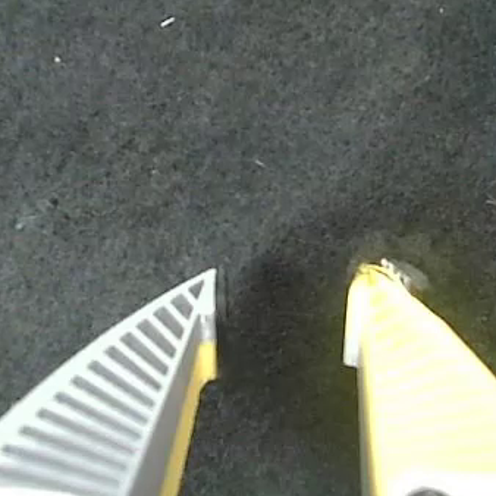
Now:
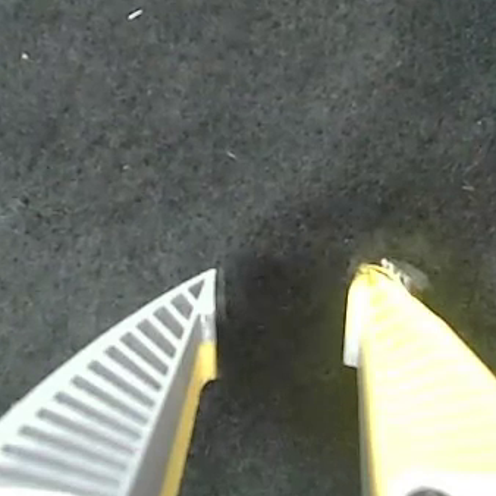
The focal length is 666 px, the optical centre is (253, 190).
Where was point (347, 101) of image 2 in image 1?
[374, 114]
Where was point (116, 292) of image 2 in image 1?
[141, 295]
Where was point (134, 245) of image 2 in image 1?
[160, 249]
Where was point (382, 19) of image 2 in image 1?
[411, 34]
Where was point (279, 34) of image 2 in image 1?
[309, 45]
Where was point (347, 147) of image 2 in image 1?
[374, 158]
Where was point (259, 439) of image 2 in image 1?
[277, 444]
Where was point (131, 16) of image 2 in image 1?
[163, 24]
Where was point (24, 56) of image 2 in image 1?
[56, 60]
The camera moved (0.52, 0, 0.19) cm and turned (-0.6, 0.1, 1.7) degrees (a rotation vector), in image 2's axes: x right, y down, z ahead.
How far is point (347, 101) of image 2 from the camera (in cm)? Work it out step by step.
In image 1: (374, 114)
Lens distortion: small
With the camera's turn undone = (374, 114) rotated by (0.6, -0.1, -1.7) degrees = (371, 103)
Parallax in x = 371 - 347 = 24 px
Pixels from centre = 371 - 253 = 118 px
Depth = (focal length · move right - pixels from centre · move ahead) / parallax = (666 · 0.52 - 118 · 0.19) / 24 = (346.32 - 22.42) / 24 = 323.9 / 24 = 13.5 cm
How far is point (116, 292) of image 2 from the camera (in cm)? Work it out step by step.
In image 1: (141, 295)
Lens distortion: small
With the camera's turn undone = (141, 295) rotated by (0.6, -0.1, -1.7) degrees = (143, 291)
Parallax in x = 143 - 116 = 27 px
Pixels from centre = 143 - 253 = -110 px
Depth = (focal length · move right - pixels from centre · move ahead) / parallax = (666 · 0.52 - (-110) · 0.19) / 27 = (346.32 - (-20.9)) / 27 = 367.22 / 27 = 13.6 cm
